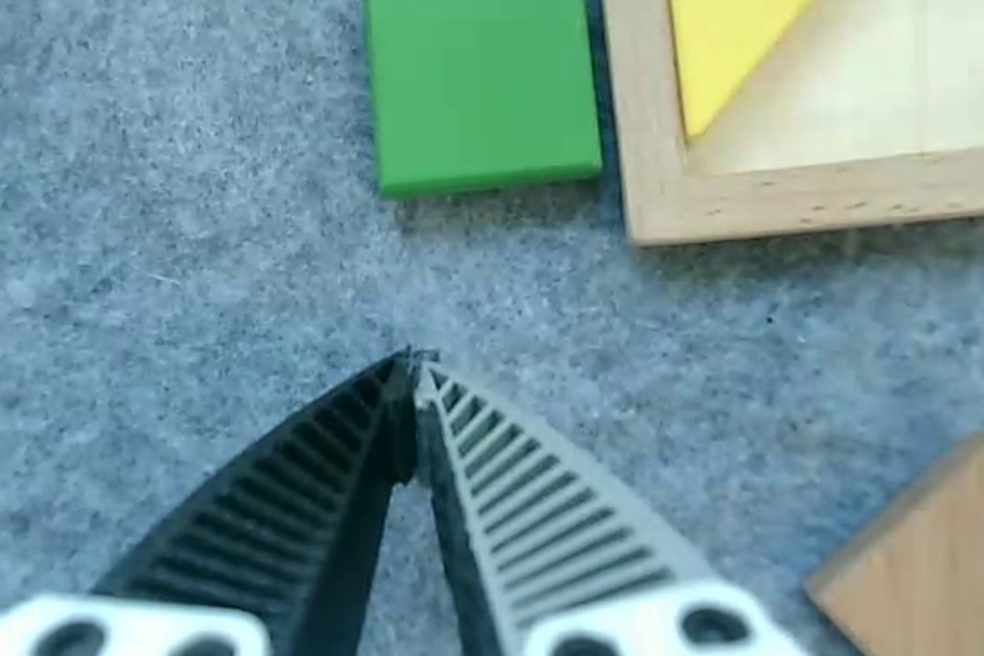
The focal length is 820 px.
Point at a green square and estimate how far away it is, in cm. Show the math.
Pixel: (478, 53)
Edge pixels: (372, 88), (591, 64)
Size in pixels = √((591 - 372)² + (88 - 64)²) = 220 px
Actual size ≈ 3.3 cm
Depth = focal length × actual size / size in pixels = 820 × 3.3 / 220 = 12.3 cm
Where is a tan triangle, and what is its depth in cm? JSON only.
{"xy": [910, 589], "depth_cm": 11.3}
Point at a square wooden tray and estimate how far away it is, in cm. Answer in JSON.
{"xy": [830, 144], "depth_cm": 12.4}
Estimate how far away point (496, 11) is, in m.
0.124
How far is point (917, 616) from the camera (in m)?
0.113
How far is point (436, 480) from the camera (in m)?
0.106
